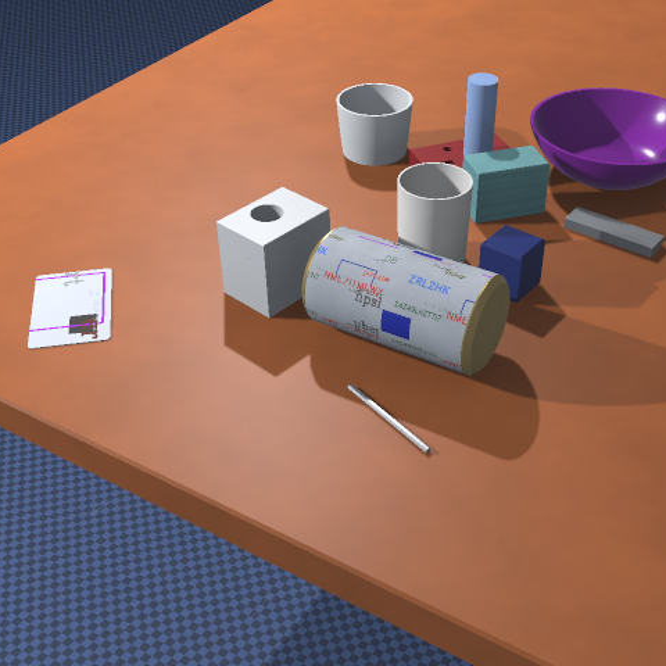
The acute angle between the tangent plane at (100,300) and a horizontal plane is 0 degrees.
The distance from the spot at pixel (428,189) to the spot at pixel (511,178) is 7.4 cm.
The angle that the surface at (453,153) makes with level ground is 3 degrees.
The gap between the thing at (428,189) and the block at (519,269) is 2.0 cm.
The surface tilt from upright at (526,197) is 0 degrees.
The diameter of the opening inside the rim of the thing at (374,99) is 6.1 cm.
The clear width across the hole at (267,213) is 2.3 cm.
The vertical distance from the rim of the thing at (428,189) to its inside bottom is 6.1 cm.
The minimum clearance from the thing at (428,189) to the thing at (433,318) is 3.4 cm.
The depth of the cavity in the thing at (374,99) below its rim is 4.0 cm.
